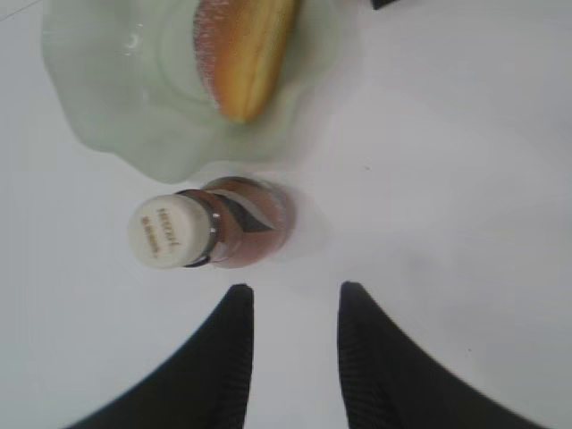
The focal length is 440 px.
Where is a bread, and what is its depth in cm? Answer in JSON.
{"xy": [241, 36], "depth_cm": 28.5}
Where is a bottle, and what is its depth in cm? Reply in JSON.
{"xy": [229, 223], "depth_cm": 21.5}
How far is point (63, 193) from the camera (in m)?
0.38
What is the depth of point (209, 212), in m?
0.20
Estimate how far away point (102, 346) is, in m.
0.38
